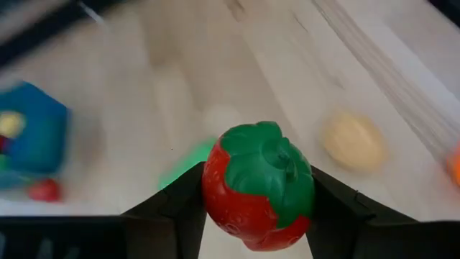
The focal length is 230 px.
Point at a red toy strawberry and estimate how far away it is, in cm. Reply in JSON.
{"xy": [258, 188], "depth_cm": 7.1}
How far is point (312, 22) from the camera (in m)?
0.281
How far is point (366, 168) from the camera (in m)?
0.208
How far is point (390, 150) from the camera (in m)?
0.209
